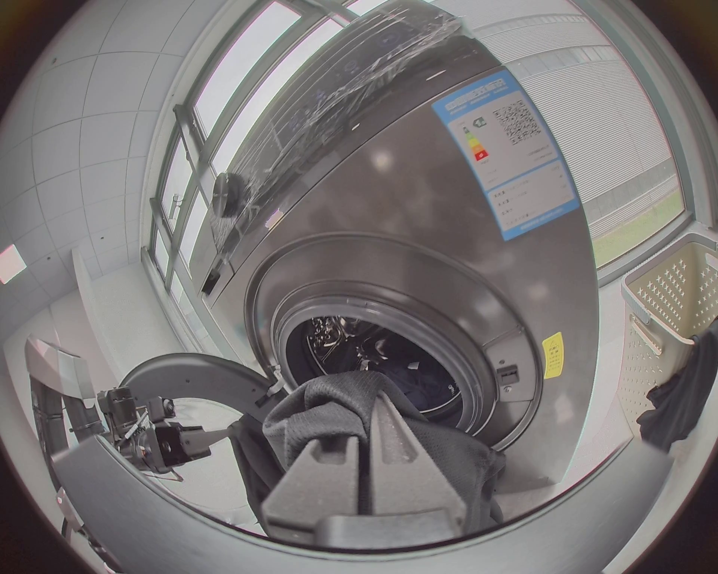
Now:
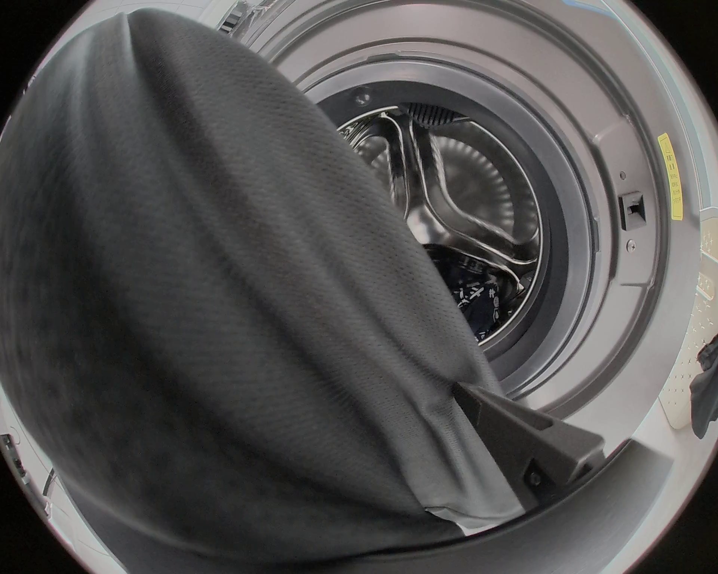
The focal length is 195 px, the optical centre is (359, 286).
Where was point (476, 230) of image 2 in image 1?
hidden
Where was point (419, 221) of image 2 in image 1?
hidden
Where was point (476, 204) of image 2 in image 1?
hidden
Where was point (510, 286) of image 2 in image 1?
hidden
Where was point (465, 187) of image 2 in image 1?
hidden
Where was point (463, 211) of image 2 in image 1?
hidden
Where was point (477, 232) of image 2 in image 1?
hidden
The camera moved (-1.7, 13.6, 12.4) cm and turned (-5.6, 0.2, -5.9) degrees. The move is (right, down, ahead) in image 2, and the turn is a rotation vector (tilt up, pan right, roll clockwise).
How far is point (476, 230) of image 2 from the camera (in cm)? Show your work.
Match in image 1: hidden, so can't triangulate
Depth by eye ~ 33.8 cm
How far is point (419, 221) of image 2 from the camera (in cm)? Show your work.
Match in image 1: hidden, so can't triangulate
Depth by eye ~ 37.2 cm
